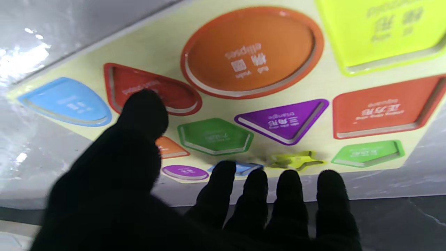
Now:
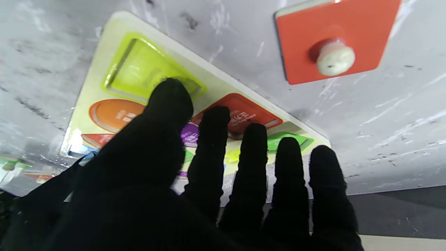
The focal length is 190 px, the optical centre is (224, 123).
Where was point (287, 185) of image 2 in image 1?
moved
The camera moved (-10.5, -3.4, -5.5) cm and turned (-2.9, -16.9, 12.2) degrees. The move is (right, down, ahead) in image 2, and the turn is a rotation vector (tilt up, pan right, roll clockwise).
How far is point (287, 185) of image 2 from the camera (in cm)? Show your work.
In image 1: it moved, so can't triangulate
Estimated depth ≈ 12.7 cm
